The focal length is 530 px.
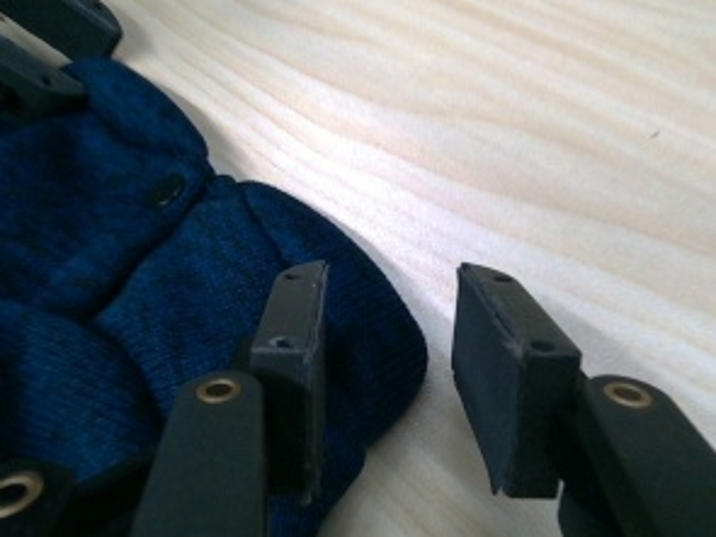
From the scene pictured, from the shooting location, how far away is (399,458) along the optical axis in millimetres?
122

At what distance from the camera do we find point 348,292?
10.3cm

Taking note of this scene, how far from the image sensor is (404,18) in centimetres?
18.0

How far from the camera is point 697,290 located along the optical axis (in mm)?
126

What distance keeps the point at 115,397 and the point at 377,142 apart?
4.08 inches

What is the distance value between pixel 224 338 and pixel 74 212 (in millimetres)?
72

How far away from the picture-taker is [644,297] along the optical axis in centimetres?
12.8

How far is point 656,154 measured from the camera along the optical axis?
0.143 metres

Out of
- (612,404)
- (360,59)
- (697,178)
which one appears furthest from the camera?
(360,59)

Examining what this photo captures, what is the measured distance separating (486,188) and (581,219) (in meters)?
0.026

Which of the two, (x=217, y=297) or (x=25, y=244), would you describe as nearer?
(x=217, y=297)

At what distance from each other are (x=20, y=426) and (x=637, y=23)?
0.191 meters

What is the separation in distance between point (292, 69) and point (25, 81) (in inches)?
3.21

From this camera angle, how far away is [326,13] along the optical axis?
0.612ft

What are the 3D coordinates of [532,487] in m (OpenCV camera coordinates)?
(0.025, 0.032, 0.078)

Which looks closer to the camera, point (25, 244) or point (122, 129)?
point (25, 244)

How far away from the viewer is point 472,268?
98 millimetres

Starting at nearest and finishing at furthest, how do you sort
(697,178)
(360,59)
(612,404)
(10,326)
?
(612,404) < (10,326) < (697,178) < (360,59)

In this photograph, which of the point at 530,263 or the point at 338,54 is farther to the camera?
the point at 338,54

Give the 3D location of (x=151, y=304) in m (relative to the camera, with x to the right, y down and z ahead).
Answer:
(-0.042, 0.007, 0.105)

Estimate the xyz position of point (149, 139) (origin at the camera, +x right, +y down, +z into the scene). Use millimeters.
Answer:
(-62, -38, 154)

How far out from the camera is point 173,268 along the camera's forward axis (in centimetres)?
11.5
